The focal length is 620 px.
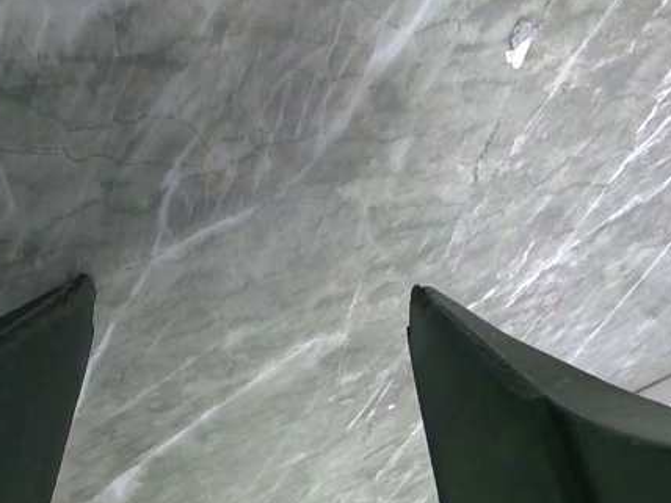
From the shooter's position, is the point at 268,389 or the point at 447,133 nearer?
the point at 447,133

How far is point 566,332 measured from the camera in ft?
1.122

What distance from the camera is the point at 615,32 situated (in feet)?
0.680

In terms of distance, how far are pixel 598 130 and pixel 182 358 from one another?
17.3 centimetres

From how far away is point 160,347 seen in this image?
174mm

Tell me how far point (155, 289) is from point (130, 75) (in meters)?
0.060

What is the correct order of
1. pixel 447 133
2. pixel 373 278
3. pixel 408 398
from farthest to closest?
pixel 408 398, pixel 373 278, pixel 447 133

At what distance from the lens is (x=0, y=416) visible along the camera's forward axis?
0.097 metres

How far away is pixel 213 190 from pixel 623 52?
154 mm

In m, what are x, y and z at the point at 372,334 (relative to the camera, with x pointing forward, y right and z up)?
(0.234, 0.013, -0.031)

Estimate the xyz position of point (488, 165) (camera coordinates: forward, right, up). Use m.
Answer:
(0.211, 0.051, 0.029)

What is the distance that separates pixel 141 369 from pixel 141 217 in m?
0.053

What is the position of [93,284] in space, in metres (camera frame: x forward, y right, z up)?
(0.146, -0.059, -0.008)

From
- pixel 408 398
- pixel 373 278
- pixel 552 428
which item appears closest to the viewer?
pixel 552 428

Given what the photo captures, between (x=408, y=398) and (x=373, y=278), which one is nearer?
(x=373, y=278)

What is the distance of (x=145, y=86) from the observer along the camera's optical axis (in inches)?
4.93

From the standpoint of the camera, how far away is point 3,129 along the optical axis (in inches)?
4.46

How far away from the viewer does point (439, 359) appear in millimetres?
125

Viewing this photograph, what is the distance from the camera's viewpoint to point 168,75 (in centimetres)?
12.7

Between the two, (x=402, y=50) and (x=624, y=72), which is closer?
(x=402, y=50)

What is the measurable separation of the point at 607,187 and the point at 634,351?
0.205m

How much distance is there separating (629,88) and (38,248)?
210mm

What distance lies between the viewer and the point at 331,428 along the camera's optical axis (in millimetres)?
260
